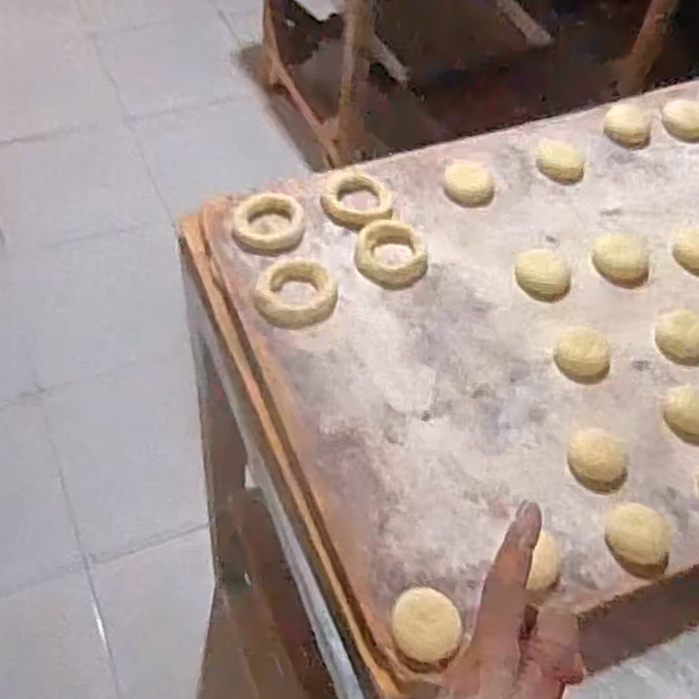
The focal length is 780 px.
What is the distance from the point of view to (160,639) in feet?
4.62

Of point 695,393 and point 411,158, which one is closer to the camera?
point 695,393

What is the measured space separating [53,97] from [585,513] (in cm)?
209.6

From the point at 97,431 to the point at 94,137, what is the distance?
0.85 metres

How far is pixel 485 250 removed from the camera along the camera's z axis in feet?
2.18

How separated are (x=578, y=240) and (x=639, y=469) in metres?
0.21

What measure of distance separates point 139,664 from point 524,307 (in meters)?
1.09

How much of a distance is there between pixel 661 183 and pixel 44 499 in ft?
4.05

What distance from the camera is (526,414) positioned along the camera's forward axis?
22.53 inches

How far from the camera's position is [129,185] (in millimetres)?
2040

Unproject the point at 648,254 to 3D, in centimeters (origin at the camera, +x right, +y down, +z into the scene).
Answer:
(24.8, -7.7, 66.0)

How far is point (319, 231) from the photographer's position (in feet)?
2.16

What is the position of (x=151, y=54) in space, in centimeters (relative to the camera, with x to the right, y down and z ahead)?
(-57.5, -84.9, 231.4)

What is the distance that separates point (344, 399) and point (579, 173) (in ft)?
1.07

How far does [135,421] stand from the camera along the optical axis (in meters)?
1.68

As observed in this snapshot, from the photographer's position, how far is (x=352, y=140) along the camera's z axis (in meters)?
1.81

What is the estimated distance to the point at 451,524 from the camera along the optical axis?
51.6cm

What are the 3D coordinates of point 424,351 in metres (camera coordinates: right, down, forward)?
(0.057, 0.003, 0.597)

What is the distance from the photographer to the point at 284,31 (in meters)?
2.11
